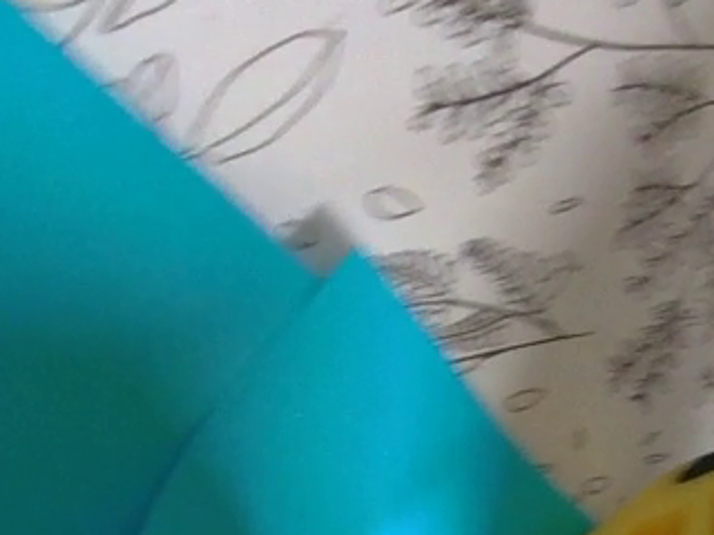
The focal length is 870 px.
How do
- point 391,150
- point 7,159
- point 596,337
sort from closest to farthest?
point 7,159 < point 391,150 < point 596,337

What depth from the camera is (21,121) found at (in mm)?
80

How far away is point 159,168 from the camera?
8.9 centimetres

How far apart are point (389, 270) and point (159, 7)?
4.0 cm

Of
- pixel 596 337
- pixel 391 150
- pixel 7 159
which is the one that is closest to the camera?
pixel 7 159

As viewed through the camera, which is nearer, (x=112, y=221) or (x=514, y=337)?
(x=112, y=221)

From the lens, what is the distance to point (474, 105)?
11.0 centimetres

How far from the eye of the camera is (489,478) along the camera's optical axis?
0.12 metres

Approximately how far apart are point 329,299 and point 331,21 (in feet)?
0.10

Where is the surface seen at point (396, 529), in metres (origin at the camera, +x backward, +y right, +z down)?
(-0.110, 0.005, 0.034)

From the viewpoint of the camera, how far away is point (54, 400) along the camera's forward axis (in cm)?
8.3

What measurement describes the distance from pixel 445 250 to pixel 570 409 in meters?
0.04

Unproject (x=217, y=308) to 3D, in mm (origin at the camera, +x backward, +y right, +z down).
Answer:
(-93, -15, 5)

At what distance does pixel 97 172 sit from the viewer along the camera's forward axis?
0.278 feet

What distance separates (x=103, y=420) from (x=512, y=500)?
0.209ft

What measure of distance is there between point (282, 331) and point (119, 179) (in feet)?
0.08

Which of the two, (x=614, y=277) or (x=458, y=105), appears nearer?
(x=458, y=105)

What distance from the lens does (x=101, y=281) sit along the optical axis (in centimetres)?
8.6

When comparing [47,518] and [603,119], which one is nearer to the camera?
[47,518]

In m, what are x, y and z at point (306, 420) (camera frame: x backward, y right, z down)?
(-0.099, -0.006, 0.018)

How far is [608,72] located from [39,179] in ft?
0.26

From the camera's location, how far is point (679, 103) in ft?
0.43

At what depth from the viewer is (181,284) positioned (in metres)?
0.09
